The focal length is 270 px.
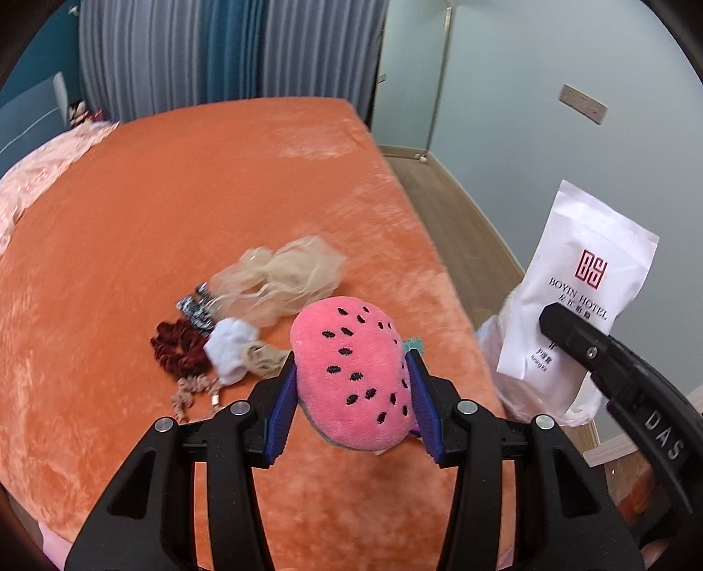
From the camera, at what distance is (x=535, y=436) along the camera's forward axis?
0.058 m

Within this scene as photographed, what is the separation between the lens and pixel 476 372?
32.5 cm

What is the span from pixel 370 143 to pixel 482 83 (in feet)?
3.744

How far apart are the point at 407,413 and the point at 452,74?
84.99 inches

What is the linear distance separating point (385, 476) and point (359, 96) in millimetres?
2063

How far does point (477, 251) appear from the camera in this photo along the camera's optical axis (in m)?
1.298

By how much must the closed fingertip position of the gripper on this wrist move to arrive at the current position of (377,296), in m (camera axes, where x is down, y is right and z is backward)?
(-0.020, 0.035, -0.253)

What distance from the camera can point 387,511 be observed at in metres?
0.202

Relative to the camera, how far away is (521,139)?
101.7cm

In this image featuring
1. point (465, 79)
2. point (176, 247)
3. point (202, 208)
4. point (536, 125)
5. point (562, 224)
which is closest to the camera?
point (562, 224)

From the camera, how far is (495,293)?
1.129m

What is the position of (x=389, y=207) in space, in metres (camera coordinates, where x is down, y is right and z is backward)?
(-0.161, 0.076, -0.538)

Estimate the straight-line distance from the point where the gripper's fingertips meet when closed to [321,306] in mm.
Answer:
30

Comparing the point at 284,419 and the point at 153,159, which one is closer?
the point at 284,419

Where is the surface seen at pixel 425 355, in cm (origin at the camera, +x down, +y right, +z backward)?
(8.9, 9.4, -33.1)

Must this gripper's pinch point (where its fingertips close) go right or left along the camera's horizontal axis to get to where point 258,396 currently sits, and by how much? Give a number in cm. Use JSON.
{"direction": "left", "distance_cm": 3.3}

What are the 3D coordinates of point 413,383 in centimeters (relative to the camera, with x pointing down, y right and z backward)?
(4.0, 2.5, -10.2)

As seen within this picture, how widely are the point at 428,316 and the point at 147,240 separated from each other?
0.513 m

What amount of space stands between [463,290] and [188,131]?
1311 mm

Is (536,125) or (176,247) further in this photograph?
(536,125)

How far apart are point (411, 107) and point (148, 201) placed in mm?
1932

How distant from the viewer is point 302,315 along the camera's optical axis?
123mm

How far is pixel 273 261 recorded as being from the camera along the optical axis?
33.3 centimetres

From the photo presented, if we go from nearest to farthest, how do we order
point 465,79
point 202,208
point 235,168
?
point 202,208 → point 235,168 → point 465,79

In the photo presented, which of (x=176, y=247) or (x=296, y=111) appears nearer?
(x=176, y=247)

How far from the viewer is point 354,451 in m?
0.244

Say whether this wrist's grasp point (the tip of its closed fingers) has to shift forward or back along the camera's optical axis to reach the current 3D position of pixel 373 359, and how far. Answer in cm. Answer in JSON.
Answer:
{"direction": "back", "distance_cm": 2.3}
